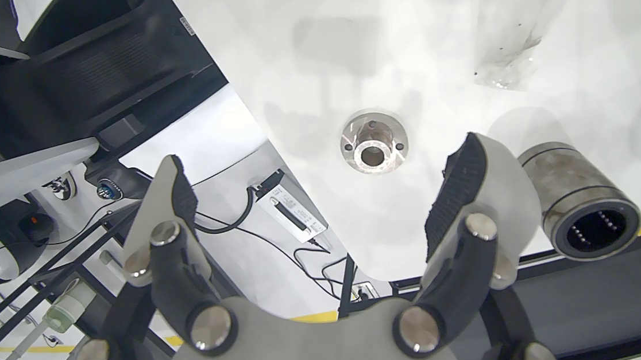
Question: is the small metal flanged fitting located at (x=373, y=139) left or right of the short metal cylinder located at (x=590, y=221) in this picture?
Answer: left

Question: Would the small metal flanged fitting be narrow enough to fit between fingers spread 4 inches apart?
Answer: Yes.

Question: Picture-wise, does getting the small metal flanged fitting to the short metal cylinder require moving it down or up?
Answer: down

